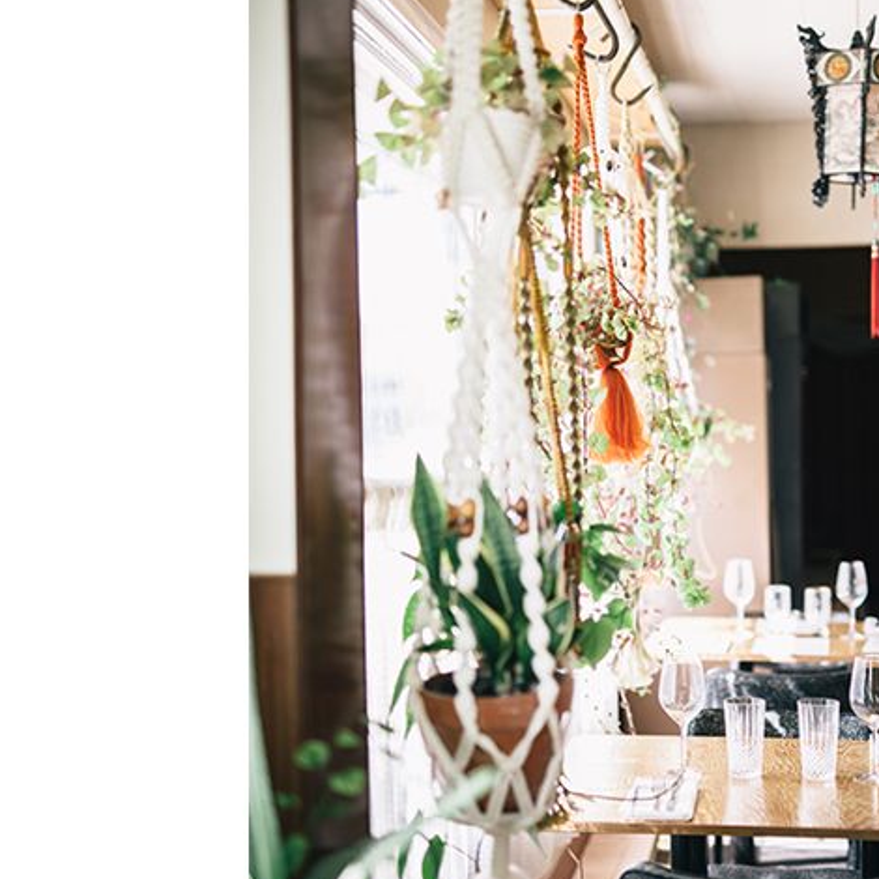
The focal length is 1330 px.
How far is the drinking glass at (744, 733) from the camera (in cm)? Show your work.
Endpoints: (743, 696), (743, 780)
True size ~ 16.4 cm
Size in pixels = 780 - 696 = 84 px
Distance = focal length * true size / size in pixels = 1330 * 16.4 / 84 = 259.7 cm
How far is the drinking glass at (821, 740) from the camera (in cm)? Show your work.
Endpoints: (818, 697), (818, 783)
True size ~ 16.4 cm
Size in pixels = 783 - 697 = 86 px
Distance = focal length * true size / size in pixels = 1330 * 16.4 / 86 = 253.6 cm
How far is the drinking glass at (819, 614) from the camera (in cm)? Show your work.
Endpoints: (822, 585), (822, 636)
True size ~ 16.2 cm
Size in pixels = 636 - 585 = 51 px
Distance = focal length * true size / size in pixels = 1330 * 16.2 / 51 = 422.5 cm
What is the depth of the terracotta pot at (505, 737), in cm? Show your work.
Endpoints: (418, 698), (572, 698)
True size ~ 15.1 cm
Size in pixels = 572 - 418 = 154 px
Distance = focal length * true size / size in pixels = 1330 * 15.1 / 154 = 130.4 cm
